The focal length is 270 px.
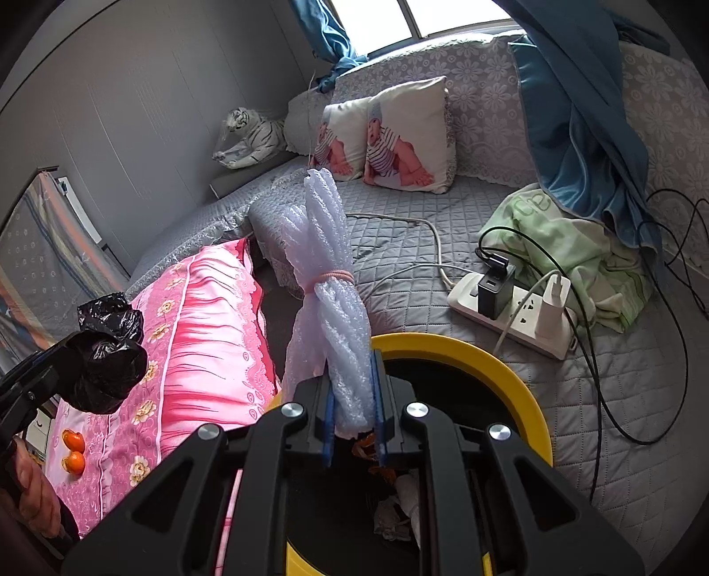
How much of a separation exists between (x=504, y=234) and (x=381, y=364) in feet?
1.307

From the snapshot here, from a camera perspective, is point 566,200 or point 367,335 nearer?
point 367,335

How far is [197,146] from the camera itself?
1789 mm

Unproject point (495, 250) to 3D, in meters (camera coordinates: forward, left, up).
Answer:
(0.376, -0.217, 0.058)

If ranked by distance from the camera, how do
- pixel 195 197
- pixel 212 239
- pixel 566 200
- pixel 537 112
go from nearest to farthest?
pixel 566 200
pixel 537 112
pixel 212 239
pixel 195 197

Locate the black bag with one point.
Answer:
(109,354)

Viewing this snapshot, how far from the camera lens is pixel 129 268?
6.066 feet

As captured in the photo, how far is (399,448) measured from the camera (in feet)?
0.223

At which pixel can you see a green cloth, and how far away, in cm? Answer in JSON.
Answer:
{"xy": [570, 257], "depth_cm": 30.5}

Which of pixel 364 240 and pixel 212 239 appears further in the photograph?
pixel 212 239

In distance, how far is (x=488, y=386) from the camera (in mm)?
215

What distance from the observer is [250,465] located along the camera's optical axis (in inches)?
2.15

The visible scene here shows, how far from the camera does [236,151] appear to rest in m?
1.792

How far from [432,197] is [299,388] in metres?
0.741

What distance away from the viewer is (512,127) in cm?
55.5

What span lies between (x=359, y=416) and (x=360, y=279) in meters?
0.447

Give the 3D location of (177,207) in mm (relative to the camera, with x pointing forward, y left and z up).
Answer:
(1916, 1525, 693)

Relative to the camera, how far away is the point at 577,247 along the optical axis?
12.05 inches

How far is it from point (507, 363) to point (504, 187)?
590 millimetres

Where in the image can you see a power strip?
(509, 310)
